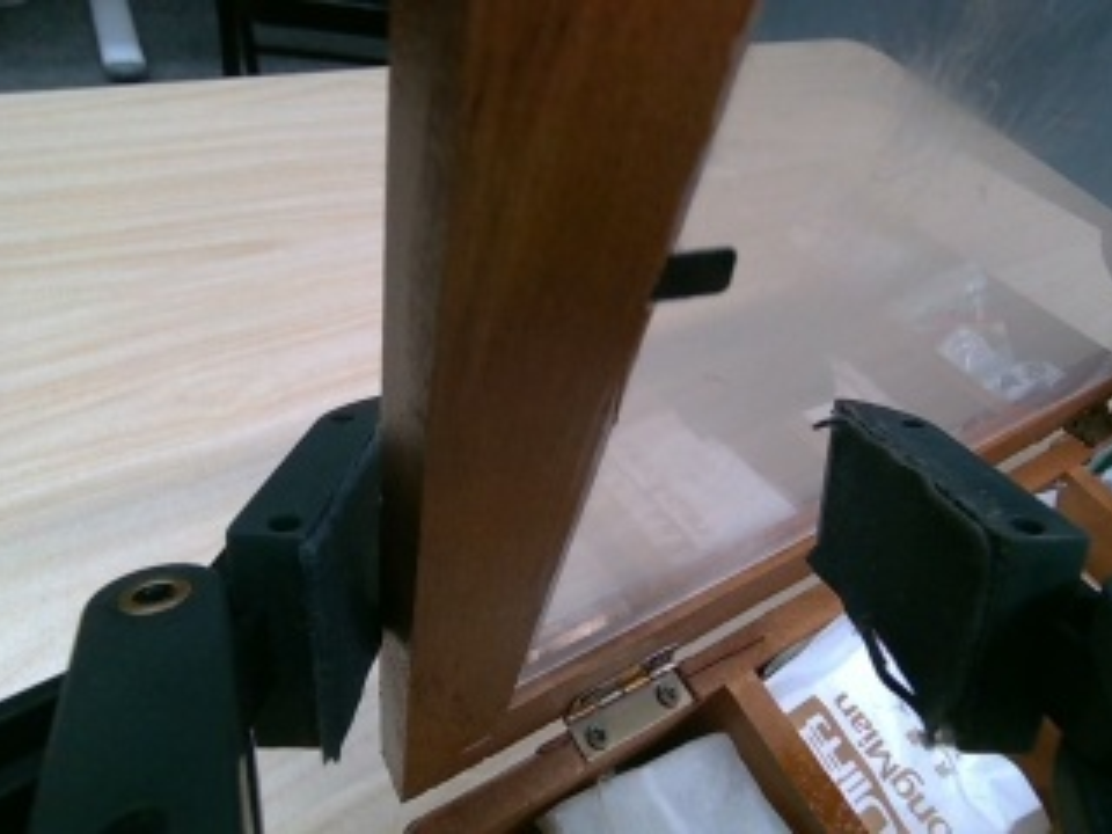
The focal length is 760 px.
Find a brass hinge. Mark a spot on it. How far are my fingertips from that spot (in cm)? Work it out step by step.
Where the fingertips would meet: at (620, 468), depth ~ 11.4 cm
Brass hinge: at (630, 703), depth ~ 13.6 cm
Ahead = object depth - fingertip depth = 13.6 - 11.4 = 2.2 cm
Right of the fingertips ~ 0.4 cm
Down from the fingertips ~ 4.4 cm
Distance = sqrt(ahead**2 + right**2 + down**2) = sqrt(2.2**2 + 0.4**2 + 4.4**2) = 4.9 cm
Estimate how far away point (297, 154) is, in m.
0.30
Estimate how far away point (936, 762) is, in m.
0.16
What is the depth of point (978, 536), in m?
0.07
